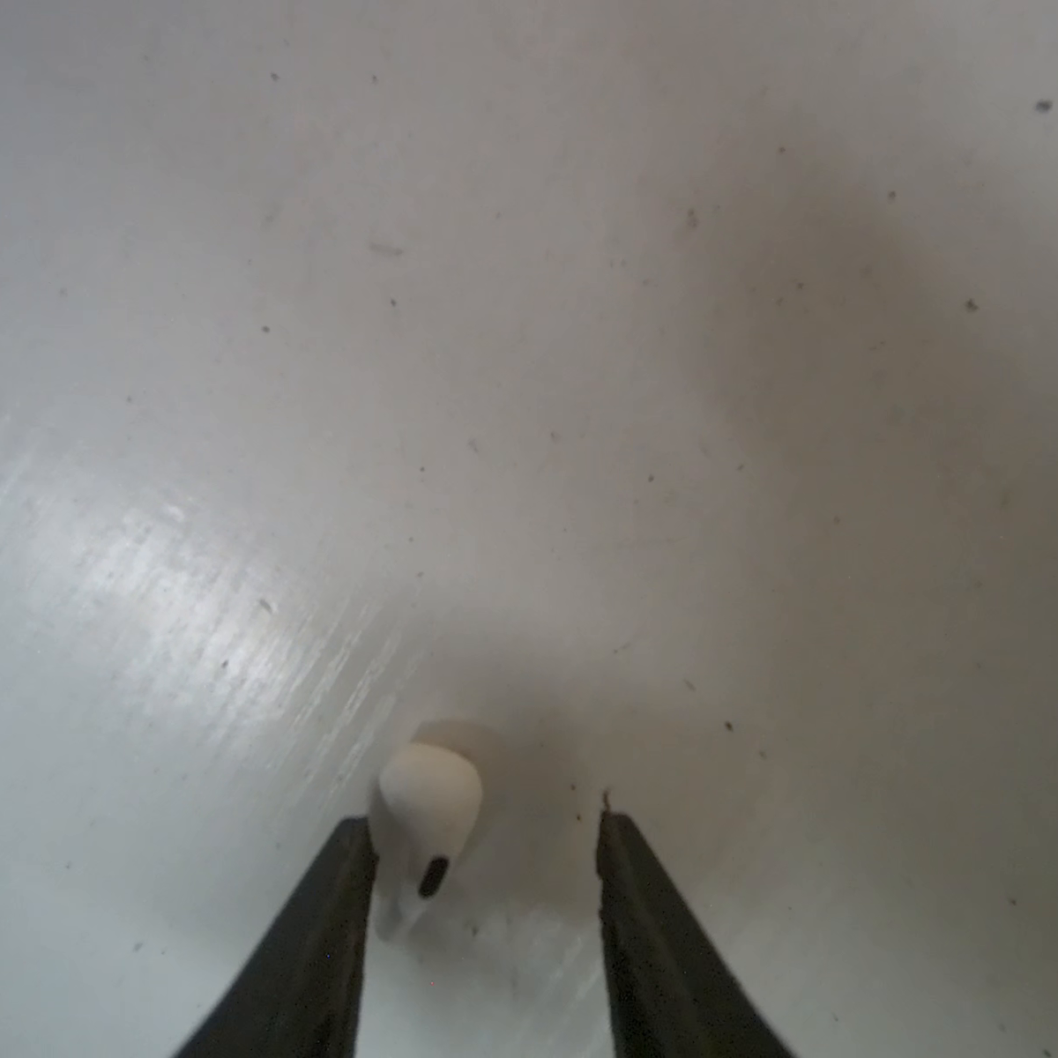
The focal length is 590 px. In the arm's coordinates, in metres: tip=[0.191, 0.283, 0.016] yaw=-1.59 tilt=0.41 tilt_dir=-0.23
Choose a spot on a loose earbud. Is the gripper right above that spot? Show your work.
Loose earbud: at (429, 805)
Where the gripper would land: (473, 822)
Gap right in the picture: about -0.007 m
Gap up in the picture: about 0.004 m
Picture right, in the arm's axes = (cos(yaw), sin(yaw)) = (cos(-1.59), sin(-1.59)) = (-0.019, -1.000)
Picture up, in the arm's axes = (-sin(yaw), cos(yaw)) = (1.000, -0.019)
Move = gap right * picture right + gap up * picture up = -0.007 * (-0.019, -1.000) + 0.004 * (1.000, -0.019) = (0.004, 0.007) m
Target = tip + move = (0.191, 0.283) + (0.004, 0.007) = (0.195, 0.290) m
Distance to move = sqrt(0.004^2 + 0.007^2) = 0.008 m
Lined up (within 0.02 m)? 0.008 < 0.02, so yes
